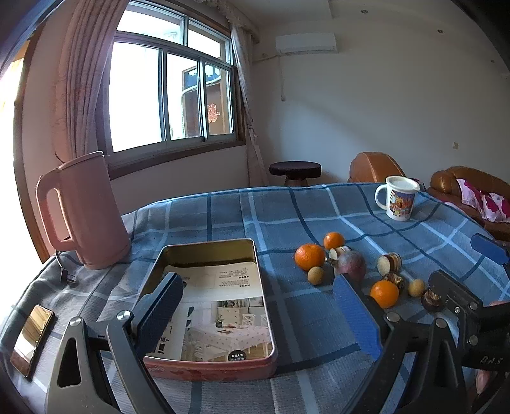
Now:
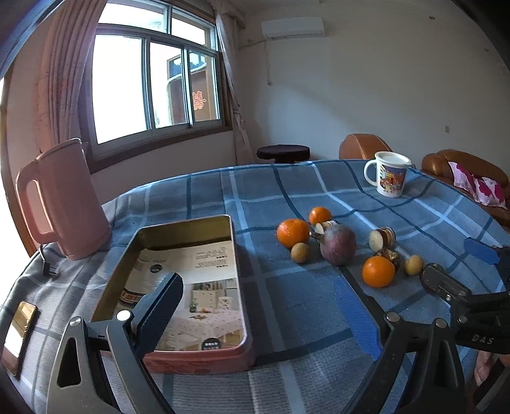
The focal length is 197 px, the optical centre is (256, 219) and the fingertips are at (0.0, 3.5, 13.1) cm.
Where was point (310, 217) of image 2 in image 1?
[325, 242]
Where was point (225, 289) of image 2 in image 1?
[248, 307]
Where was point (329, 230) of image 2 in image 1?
[342, 256]
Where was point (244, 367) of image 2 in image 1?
[266, 376]
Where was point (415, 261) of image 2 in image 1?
[418, 284]
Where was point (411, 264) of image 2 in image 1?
[414, 287]
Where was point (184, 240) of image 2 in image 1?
[207, 259]
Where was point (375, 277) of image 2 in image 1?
[381, 299]
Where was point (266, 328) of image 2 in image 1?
[286, 342]
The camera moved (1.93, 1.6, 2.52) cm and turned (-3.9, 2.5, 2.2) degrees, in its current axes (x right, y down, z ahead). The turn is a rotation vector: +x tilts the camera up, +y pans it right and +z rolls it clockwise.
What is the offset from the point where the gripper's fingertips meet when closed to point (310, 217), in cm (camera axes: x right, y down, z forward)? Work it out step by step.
In image 1: (325, 242)
Lens distortion: small
With the camera's turn undone = (325, 242) rotated by (3.9, -2.5, -2.2) degrees = (316, 226)
Shift in y = 226 − 217 = 9 px, too small to triangulate
Estimated depth ≈ 31.4 cm
Right of the camera ≈ 8.9 cm
Down from the camera ≈ -0.3 cm
Offset = (right, down, depth) − fingertips = (8.9, -0.3, 31.4) − (0.0, 3.5, 13.1) = (8.9, -3.8, 18.3) cm
Between the fingers? no
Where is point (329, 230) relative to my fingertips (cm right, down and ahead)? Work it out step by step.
In image 1: (342, 256)
Lens distortion: too large to triangulate
Estimated depth ≈ 22.9 cm
Right of the camera ≈ 8.9 cm
Down from the camera ≈ 1.4 cm
Offset = (right, down, depth) − fingertips = (8.9, 1.4, 22.9) − (0.0, 3.5, 13.1) = (8.9, -2.1, 9.8) cm
Between the fingers? no
